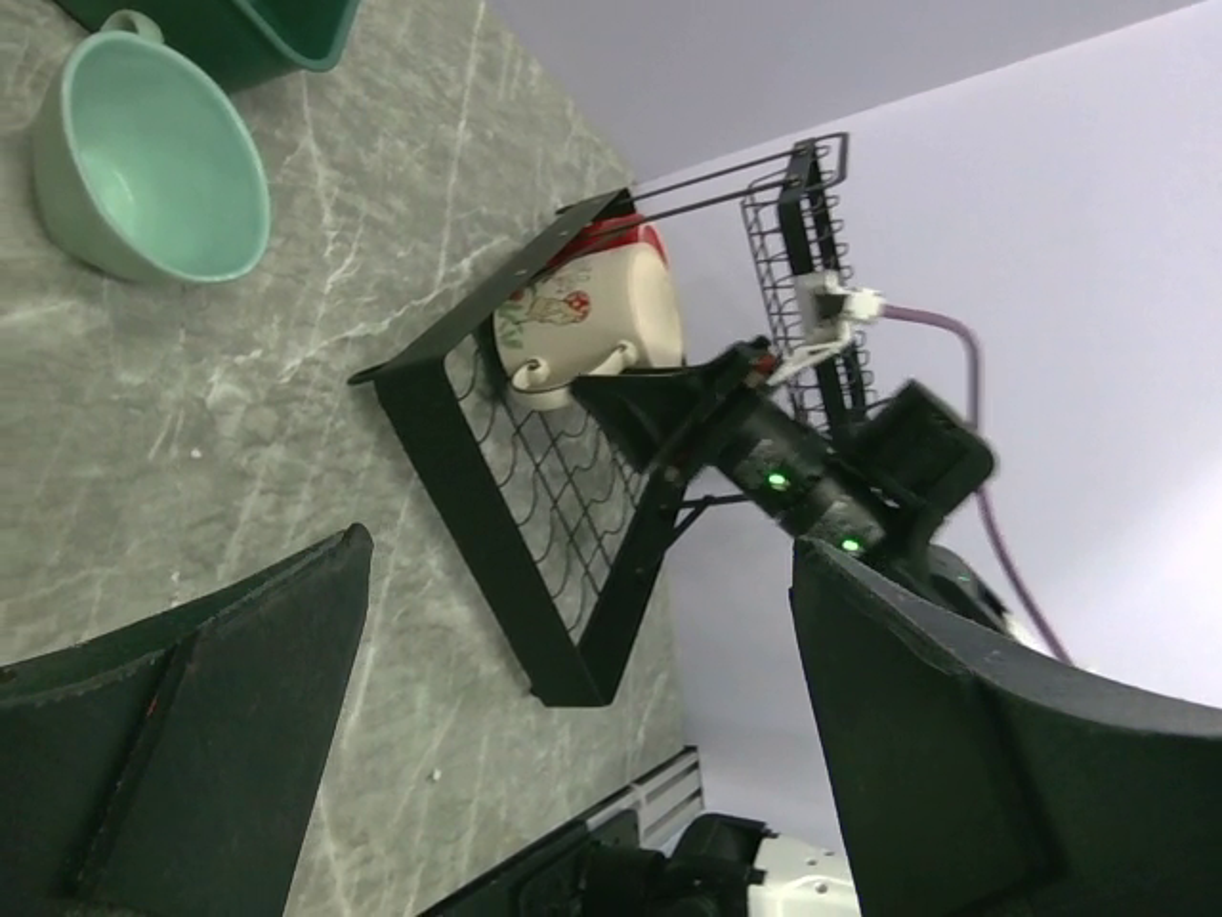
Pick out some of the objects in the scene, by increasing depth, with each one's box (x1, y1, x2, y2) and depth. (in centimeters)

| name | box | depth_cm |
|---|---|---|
| light green mug | [32, 11, 271, 283] | 32.6 |
| white floral mug | [495, 243, 684, 411] | 50.9 |
| black wire rack | [349, 136, 865, 707] | 61.1 |

